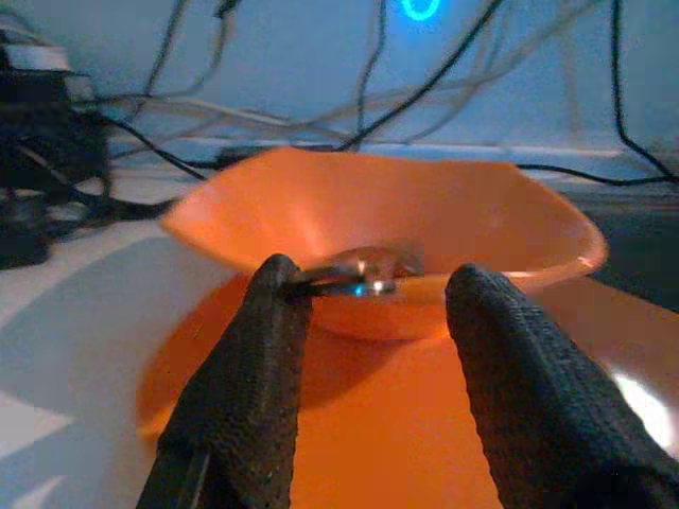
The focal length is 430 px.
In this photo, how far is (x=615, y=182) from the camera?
49.3cm

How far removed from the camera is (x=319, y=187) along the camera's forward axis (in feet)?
0.936

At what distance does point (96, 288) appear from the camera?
258 millimetres

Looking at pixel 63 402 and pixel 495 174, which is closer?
pixel 63 402

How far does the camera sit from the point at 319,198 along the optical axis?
0.282m

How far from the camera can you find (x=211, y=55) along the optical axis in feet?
1.547

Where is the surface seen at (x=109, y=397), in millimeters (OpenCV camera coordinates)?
(-98, 59, 177)

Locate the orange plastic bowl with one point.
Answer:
(424, 227)

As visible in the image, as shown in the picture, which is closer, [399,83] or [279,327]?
[279,327]

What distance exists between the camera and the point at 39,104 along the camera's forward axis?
0.411 metres

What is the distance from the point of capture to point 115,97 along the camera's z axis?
0.489 m

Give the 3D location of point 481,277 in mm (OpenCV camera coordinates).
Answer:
(28, 5, 87)

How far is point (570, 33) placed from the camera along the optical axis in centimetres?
45.3

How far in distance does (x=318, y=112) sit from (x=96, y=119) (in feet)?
0.800

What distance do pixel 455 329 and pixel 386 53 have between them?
1.427 feet

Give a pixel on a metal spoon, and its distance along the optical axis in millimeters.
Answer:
(355, 274), 90 millimeters

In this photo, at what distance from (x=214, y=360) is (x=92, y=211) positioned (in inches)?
13.25

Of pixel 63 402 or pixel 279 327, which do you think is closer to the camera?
pixel 279 327

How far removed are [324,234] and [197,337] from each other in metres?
0.110
